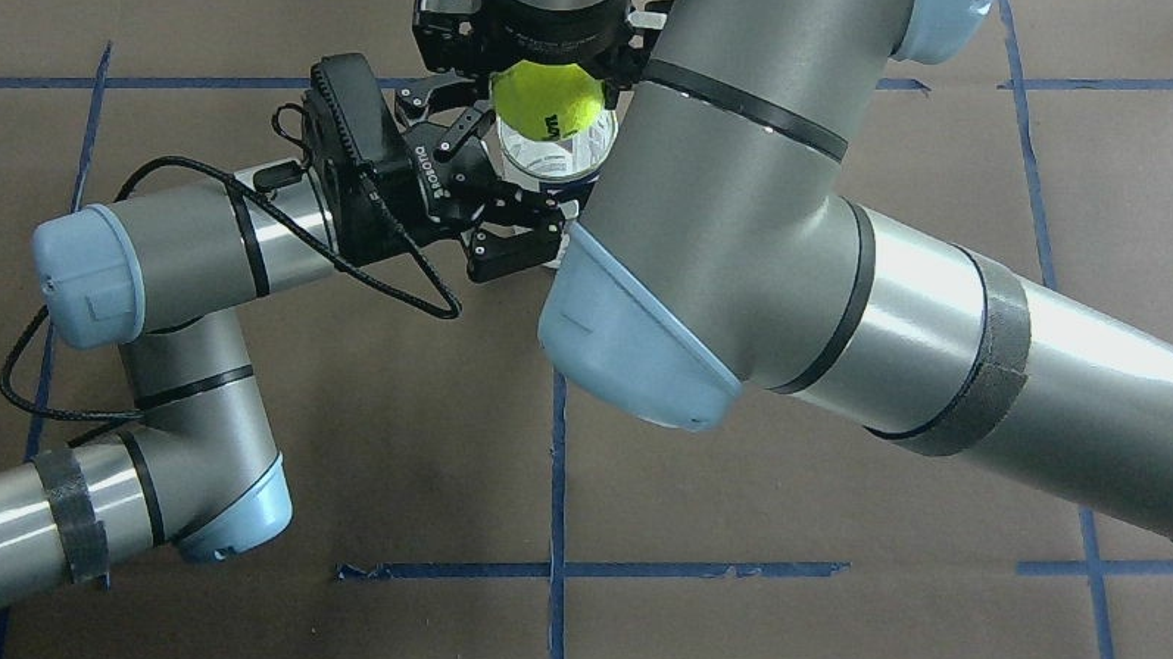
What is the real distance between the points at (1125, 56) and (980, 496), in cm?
41.3
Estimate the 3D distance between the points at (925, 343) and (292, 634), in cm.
56.9
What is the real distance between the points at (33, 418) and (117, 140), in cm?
23.5
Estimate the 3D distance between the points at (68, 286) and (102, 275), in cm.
1.7
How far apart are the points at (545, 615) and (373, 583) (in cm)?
12.8
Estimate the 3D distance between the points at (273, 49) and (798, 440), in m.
0.55
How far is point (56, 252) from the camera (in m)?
0.54
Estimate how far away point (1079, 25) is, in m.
0.93
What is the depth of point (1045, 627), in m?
0.74
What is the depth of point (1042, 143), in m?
0.88
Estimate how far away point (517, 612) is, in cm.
74.5
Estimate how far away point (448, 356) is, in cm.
81.4
